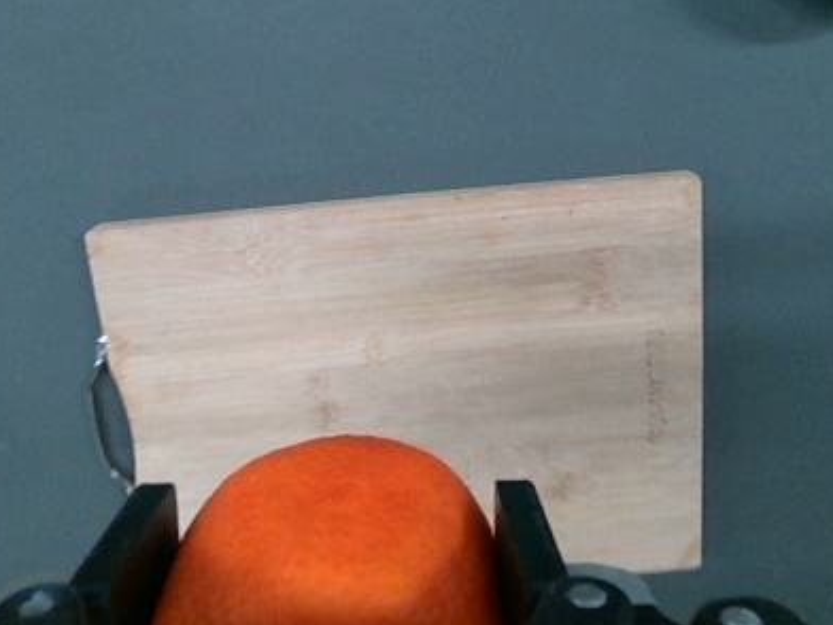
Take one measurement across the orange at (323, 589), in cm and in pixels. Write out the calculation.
Actual size ≈ 5.3 cm
Edge pixels: (166, 589), (496, 589)
Size in pixels = 496 − 166 = 330 px
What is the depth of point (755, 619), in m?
0.10
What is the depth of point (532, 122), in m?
0.44
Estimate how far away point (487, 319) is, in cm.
45.3
